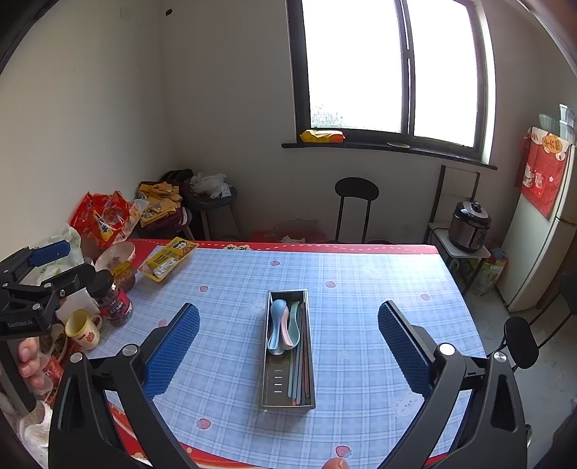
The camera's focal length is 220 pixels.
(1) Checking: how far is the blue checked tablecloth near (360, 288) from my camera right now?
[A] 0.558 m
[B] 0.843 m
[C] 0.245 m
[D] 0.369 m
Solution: [A]
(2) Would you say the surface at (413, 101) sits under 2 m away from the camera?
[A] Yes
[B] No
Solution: [A]
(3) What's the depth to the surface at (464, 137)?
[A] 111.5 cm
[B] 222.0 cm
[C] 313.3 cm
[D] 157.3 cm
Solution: [A]
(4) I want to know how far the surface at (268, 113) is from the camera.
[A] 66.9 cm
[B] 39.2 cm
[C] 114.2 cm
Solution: [C]
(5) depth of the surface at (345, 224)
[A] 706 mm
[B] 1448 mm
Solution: [B]
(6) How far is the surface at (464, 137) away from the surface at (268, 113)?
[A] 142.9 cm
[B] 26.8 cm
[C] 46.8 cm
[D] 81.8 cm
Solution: [A]
